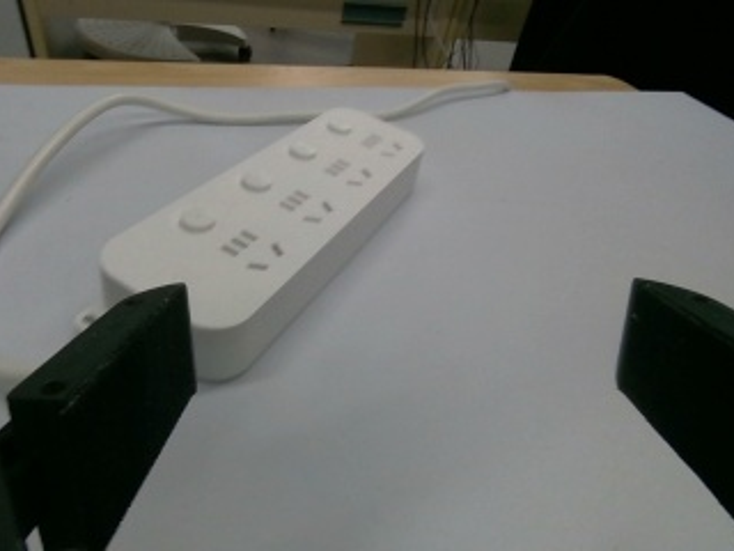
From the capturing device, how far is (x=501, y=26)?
1694mm

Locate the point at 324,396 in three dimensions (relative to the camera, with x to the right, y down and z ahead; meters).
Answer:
(-0.017, 0.048, 0.200)

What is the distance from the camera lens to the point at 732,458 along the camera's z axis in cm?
7.5

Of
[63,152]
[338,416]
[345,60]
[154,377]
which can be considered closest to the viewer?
[154,377]

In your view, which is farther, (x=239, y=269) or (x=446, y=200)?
(x=446, y=200)

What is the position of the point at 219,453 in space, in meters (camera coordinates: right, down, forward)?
(-0.052, 0.063, 0.173)

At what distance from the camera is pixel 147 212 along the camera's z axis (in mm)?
256

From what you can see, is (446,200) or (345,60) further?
(345,60)

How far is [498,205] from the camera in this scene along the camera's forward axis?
1.111 ft

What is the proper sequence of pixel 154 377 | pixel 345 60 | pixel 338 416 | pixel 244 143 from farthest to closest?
1. pixel 345 60
2. pixel 244 143
3. pixel 338 416
4. pixel 154 377

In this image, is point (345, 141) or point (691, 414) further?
point (345, 141)

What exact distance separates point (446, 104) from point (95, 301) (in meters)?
0.346

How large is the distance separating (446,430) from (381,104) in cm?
29.9

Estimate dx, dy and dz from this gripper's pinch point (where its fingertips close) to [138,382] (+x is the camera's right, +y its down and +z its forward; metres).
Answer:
(-0.042, 0.009, -0.037)

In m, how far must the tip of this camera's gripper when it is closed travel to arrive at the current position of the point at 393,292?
0.140

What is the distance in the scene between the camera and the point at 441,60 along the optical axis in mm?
1683

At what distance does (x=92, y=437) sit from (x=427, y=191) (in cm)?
28.9

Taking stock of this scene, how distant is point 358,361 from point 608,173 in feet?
1.008

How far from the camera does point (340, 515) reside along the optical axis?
0.166 metres

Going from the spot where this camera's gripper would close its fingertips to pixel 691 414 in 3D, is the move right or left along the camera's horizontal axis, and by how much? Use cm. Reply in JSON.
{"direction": "right", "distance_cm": 4.6}

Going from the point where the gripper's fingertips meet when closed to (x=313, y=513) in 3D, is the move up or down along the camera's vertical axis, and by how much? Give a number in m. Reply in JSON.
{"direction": "down", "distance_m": 0.071}

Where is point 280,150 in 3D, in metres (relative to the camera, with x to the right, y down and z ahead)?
(-0.047, -0.068, 0.270)

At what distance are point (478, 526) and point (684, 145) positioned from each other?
478 mm

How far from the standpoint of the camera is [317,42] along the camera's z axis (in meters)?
2.309

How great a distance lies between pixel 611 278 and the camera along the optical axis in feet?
0.991

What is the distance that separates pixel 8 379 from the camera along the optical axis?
16.8 centimetres
